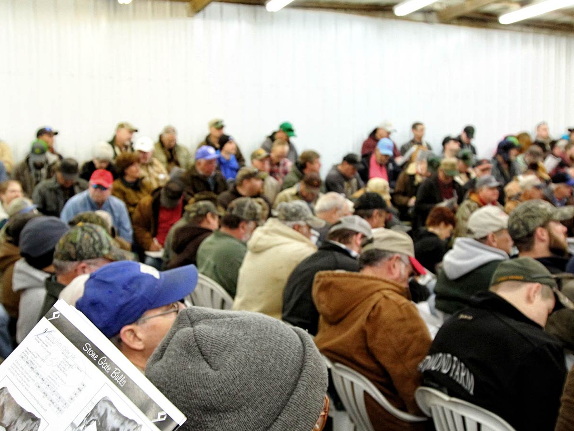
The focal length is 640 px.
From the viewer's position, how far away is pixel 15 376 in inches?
32.4

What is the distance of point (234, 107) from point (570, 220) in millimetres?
6235

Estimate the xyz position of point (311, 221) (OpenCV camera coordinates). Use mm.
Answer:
(163, 44, 4230)

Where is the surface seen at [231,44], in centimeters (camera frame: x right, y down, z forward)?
(-88, -271, 1035)

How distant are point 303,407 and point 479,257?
88.2 inches

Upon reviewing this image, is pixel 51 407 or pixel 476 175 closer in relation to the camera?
pixel 51 407

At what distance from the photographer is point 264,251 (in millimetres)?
3578

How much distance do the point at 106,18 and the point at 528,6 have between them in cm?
667

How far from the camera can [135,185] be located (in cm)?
690

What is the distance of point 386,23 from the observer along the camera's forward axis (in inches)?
452

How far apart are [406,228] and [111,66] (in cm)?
583

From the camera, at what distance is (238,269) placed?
393cm

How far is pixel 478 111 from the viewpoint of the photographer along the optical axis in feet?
40.4

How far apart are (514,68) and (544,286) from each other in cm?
1140

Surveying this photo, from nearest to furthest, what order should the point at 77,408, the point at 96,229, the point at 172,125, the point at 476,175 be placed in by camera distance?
the point at 77,408 < the point at 96,229 < the point at 476,175 < the point at 172,125

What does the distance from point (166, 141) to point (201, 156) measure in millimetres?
2398

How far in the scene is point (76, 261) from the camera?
2.66 meters

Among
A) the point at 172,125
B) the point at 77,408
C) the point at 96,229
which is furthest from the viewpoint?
the point at 172,125

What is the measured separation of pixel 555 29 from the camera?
12930mm

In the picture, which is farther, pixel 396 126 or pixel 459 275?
pixel 396 126

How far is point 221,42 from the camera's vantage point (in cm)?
1026

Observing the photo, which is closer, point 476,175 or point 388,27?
point 476,175

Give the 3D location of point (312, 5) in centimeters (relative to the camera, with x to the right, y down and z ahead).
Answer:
(42, -348, 1089)
